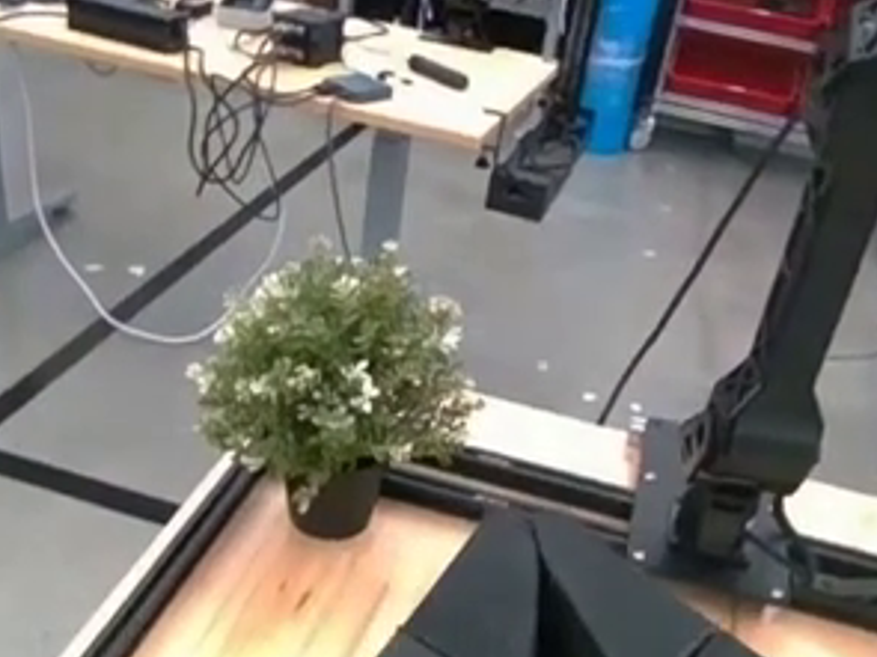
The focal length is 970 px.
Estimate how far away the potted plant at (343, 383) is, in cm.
65.6
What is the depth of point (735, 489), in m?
0.724
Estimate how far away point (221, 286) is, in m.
2.862
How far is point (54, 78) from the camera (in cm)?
409.9
